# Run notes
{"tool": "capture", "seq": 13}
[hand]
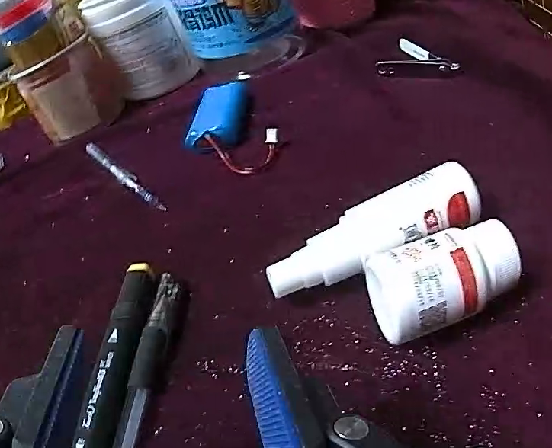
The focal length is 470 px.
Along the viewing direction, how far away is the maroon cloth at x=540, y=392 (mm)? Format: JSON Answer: {"result_mm": 141}
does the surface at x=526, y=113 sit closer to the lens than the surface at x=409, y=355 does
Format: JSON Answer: {"result": false}
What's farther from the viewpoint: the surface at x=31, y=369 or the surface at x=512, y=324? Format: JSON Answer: {"result": "surface at x=31, y=369"}
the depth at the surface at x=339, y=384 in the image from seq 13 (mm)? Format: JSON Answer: {"result_mm": 167}
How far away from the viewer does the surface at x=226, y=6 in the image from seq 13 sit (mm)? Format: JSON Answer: {"result_mm": 323}
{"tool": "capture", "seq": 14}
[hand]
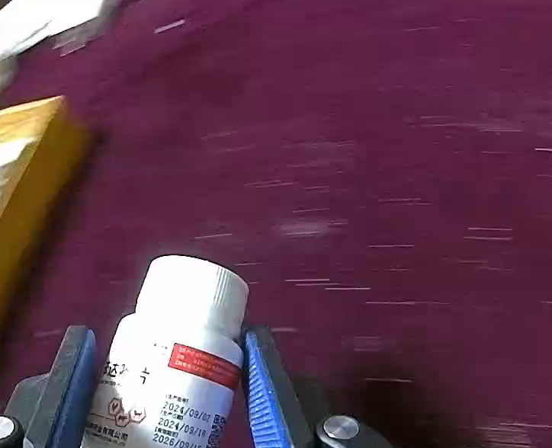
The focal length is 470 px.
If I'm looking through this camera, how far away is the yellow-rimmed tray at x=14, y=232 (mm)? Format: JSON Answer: {"result_mm": 264}
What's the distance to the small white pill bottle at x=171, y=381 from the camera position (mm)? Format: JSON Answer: {"result_mm": 94}
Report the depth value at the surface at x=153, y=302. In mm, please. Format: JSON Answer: {"result_mm": 108}
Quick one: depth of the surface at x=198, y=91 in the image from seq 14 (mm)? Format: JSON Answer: {"result_mm": 301}
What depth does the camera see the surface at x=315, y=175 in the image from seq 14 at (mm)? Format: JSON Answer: {"result_mm": 229}
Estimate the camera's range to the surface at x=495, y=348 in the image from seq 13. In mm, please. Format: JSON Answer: {"result_mm": 159}
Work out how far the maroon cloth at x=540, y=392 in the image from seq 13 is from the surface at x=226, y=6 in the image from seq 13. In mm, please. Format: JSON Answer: {"result_mm": 313}
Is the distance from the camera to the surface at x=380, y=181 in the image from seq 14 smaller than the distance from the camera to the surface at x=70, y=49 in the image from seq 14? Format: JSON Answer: {"result": true}
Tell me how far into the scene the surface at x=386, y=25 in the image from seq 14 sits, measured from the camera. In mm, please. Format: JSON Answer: {"result_mm": 267}
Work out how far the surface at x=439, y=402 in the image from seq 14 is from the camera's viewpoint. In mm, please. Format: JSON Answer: {"result_mm": 154}
